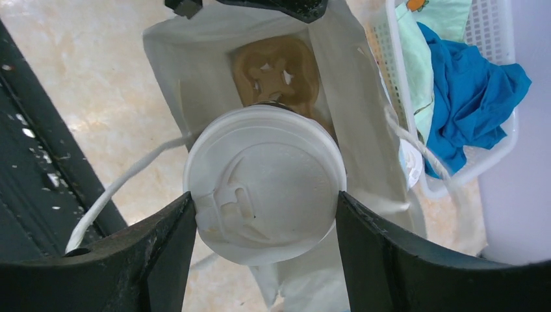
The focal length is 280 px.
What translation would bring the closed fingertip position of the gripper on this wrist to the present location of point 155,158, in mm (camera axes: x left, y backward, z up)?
(162, -237, 19)

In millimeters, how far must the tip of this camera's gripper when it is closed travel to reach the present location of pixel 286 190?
13

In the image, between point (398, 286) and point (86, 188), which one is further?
point (86, 188)

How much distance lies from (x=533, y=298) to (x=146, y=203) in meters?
0.414

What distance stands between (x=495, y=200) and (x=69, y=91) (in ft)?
2.859

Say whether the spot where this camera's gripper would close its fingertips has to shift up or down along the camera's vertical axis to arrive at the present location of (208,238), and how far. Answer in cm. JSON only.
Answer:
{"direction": "down", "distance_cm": 2.1}

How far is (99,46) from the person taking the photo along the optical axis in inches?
13.42

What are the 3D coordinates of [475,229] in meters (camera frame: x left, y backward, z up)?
(-0.515, -0.715, -0.185)

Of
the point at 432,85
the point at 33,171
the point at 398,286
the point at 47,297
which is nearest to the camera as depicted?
the point at 47,297

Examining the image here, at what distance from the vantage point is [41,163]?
1.098 feet

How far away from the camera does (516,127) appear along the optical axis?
533 millimetres

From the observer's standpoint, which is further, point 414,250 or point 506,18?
point 506,18

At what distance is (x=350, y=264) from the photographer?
0.389 ft

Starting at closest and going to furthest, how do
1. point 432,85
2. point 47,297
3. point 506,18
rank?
point 47,297 → point 432,85 → point 506,18

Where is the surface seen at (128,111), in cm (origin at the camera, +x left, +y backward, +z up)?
(19.2, -36.4, 6.1)

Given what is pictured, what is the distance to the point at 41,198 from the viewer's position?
33.9cm

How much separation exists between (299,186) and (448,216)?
0.665 metres

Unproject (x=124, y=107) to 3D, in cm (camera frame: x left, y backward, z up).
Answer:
(19.6, -36.1, 6.5)

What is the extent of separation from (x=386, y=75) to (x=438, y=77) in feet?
0.261

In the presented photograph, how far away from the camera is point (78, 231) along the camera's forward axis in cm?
35.3

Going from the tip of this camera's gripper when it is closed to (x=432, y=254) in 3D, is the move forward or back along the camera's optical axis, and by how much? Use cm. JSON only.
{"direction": "back", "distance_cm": 7.8}

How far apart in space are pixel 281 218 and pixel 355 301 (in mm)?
51

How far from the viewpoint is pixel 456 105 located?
0.477 m

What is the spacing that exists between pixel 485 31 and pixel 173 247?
63.3 cm

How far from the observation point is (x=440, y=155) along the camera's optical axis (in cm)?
49.7

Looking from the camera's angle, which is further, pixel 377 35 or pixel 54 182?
pixel 377 35

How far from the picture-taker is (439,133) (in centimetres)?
51.5
